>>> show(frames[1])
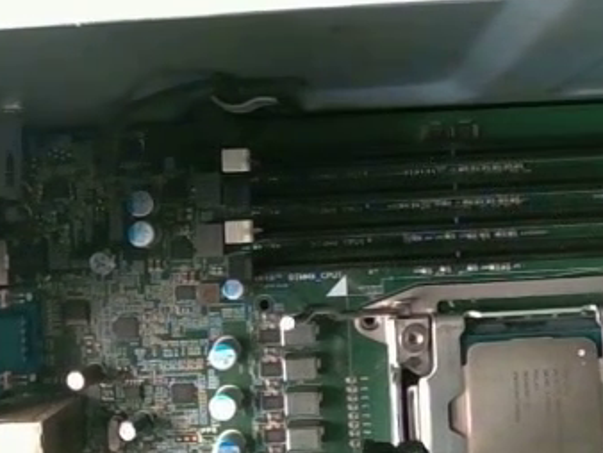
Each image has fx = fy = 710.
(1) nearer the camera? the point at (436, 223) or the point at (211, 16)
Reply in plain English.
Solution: The point at (211, 16), it seems.
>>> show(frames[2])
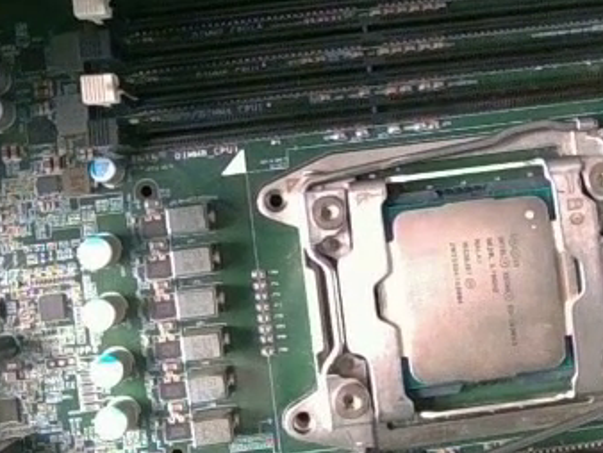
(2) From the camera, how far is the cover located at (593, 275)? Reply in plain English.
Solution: 6.7 inches.
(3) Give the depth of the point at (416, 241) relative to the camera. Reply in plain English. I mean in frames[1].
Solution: Looks like 8.4 inches.
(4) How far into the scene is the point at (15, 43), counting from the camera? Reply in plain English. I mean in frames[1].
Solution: Approximately 5.2 inches.
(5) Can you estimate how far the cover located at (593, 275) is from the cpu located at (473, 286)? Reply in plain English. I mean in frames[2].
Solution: About 1.2 inches.
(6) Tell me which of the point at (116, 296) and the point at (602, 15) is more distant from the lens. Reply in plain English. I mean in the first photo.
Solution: The point at (116, 296), by depth.
